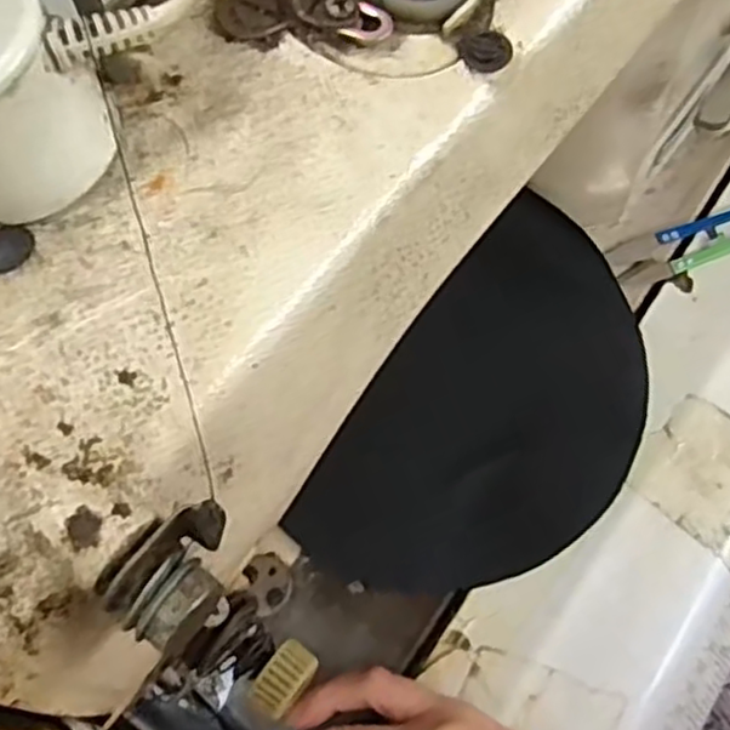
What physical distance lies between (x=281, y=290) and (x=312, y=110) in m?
0.040

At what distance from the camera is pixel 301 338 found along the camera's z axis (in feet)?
0.564

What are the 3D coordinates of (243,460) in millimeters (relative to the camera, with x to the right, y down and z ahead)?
(-24, 19, 175)

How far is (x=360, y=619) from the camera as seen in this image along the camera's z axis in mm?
355

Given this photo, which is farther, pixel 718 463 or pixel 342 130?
pixel 718 463

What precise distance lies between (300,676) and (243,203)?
128 mm

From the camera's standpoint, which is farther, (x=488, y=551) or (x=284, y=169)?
(x=488, y=551)

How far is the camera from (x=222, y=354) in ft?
0.534

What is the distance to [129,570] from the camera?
14.7cm

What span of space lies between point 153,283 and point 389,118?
0.200 feet

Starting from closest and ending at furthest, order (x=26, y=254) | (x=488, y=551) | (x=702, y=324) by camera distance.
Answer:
(x=26, y=254)
(x=488, y=551)
(x=702, y=324)

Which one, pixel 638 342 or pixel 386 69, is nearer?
pixel 386 69

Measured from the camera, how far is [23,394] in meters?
0.156

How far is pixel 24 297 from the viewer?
0.162 metres

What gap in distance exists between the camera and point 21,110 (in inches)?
5.84

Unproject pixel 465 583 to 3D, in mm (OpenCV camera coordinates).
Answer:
(43, 92, 356)

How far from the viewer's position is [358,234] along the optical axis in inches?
6.86

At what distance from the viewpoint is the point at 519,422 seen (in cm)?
36.4

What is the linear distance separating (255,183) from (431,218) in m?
0.041

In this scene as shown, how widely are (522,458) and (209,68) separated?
9.16 inches

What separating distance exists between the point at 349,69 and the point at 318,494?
0.219 meters

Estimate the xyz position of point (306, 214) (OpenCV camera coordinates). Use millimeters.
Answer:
(-12, -31, 171)

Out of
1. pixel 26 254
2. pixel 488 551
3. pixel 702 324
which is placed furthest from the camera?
pixel 702 324
